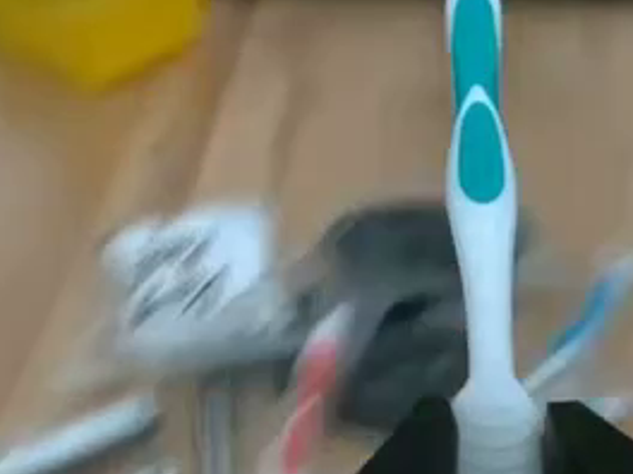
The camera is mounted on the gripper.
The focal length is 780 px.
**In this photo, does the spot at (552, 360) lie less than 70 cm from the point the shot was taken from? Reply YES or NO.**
YES

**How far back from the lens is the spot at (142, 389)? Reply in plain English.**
That's 31.6 cm.

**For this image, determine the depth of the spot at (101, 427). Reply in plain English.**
Around 29.3 cm.

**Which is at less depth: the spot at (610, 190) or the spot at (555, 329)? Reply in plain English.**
The spot at (555, 329) sits closer.

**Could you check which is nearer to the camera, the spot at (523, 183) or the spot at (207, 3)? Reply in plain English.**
The spot at (523, 183) is in front.

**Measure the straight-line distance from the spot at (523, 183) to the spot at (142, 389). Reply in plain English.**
Roughly 21.8 cm.

